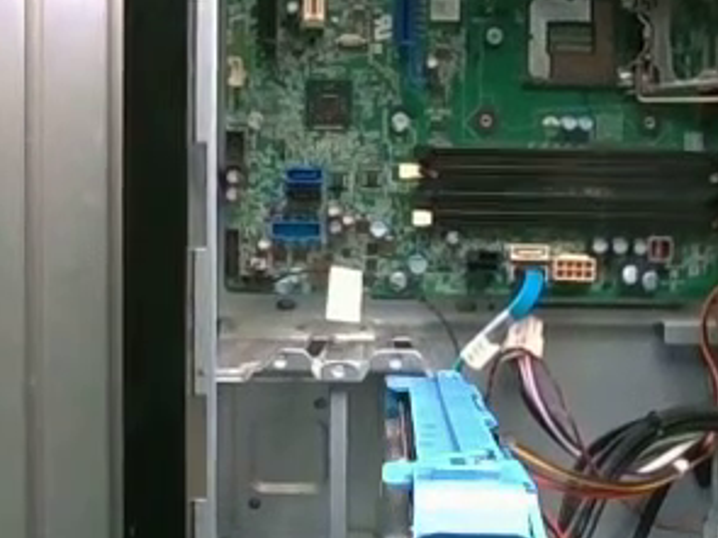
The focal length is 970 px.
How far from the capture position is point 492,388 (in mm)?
450

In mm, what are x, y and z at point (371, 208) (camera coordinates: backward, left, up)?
(-439, -6, 28)

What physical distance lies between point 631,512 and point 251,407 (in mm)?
187

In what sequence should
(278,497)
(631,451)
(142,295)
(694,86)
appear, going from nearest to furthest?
(142,295), (631,451), (694,86), (278,497)

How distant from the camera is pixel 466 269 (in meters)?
0.44

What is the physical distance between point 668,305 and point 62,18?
12.46 inches

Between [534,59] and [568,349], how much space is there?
135 mm

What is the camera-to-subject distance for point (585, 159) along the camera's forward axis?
43.3 centimetres

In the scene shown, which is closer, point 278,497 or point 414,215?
point 414,215

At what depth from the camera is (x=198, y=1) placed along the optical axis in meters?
0.29

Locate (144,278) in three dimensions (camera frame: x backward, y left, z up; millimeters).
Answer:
(-285, 63, -3)

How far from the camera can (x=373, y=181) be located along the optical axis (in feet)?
1.44

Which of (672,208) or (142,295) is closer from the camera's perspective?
(142,295)

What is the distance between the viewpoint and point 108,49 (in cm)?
45.8

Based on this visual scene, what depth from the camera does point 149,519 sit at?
0.935ft

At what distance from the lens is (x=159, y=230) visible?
28.5 centimetres

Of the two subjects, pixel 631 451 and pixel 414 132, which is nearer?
pixel 631 451

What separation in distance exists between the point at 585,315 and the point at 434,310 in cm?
7.1

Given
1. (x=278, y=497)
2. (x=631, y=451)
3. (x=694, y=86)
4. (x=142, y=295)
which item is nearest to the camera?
(x=142, y=295)

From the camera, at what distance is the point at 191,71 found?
0.29m

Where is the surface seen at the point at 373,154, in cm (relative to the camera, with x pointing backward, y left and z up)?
(-43.9, -0.7, 5.2)

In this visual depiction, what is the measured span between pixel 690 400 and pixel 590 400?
0.156 ft

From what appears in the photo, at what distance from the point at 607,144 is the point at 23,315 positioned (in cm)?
28.6
